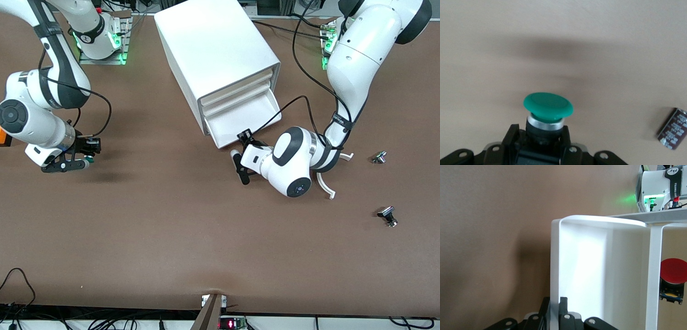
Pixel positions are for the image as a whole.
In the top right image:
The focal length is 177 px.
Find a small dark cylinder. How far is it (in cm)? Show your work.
Location: (677, 128)
Opposite edges: (662, 143), (686, 111)
Apparent span = √((686 - 662)² + (143 - 111)²) = 40 px
Physical span ≈ 6.4 cm
Depth = focal length × physical span / apparent span = 177 × 6.4 / 40 = 28.3 cm
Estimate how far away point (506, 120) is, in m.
0.314
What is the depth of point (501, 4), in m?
0.258
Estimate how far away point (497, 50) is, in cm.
27.8
